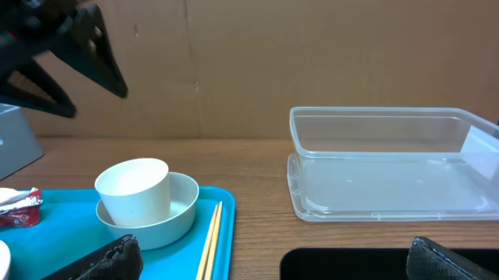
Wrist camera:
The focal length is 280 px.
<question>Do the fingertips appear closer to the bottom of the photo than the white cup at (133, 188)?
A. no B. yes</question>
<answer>B</answer>
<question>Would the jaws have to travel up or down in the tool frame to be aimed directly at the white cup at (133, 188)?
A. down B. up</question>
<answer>A</answer>
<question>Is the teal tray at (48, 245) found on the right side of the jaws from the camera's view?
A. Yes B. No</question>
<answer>B</answer>
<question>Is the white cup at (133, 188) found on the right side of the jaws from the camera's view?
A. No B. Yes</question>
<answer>A</answer>
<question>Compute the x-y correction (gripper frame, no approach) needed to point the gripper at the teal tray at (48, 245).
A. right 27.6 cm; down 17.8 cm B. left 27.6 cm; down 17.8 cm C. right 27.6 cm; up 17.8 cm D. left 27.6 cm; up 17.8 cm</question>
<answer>B</answer>
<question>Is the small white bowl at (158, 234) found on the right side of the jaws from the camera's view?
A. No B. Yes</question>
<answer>A</answer>
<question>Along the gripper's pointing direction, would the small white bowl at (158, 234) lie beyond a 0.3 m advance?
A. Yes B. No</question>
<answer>B</answer>
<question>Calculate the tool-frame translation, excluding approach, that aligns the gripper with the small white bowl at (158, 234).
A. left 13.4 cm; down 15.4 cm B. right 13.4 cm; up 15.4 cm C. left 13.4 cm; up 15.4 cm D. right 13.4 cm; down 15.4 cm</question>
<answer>A</answer>
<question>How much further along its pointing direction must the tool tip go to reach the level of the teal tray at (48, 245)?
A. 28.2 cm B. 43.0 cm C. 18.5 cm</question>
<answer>C</answer>
